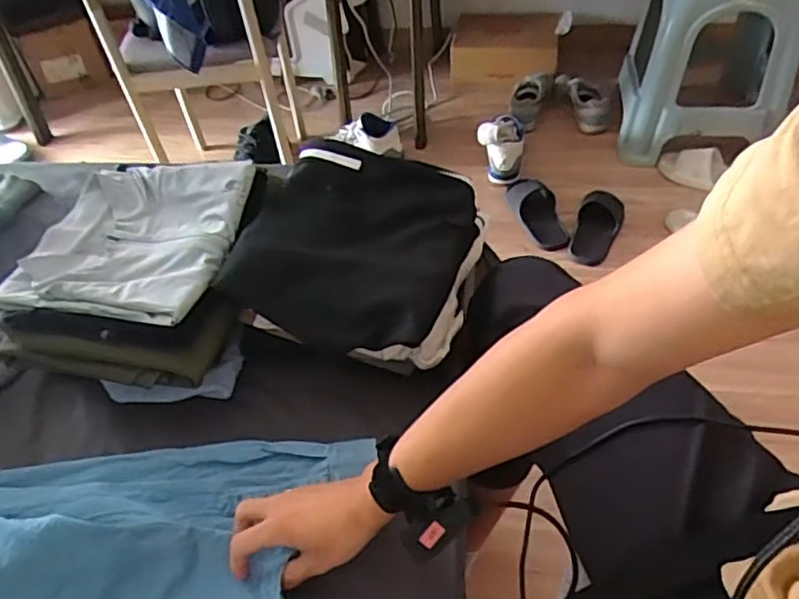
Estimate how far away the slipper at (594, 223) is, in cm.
151.4
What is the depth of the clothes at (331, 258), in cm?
74.0
